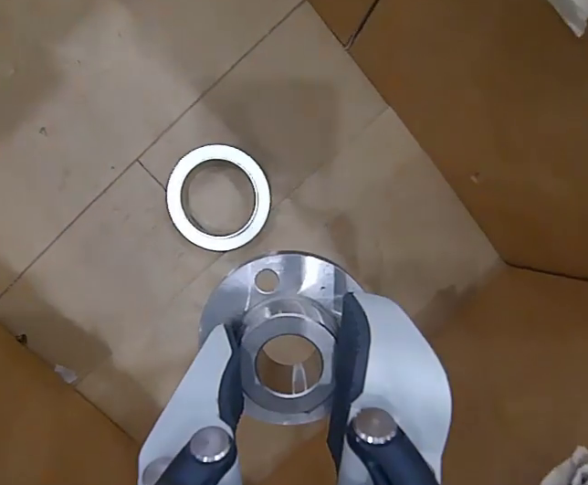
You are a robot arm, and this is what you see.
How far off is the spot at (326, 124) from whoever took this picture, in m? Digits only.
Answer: 0.236
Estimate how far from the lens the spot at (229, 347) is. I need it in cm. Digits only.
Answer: 10.6
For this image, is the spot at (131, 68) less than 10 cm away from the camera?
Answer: No
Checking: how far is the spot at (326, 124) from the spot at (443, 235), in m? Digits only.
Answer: 0.087
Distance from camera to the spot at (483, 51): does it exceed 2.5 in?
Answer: Yes
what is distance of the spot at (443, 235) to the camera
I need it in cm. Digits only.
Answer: 24.6
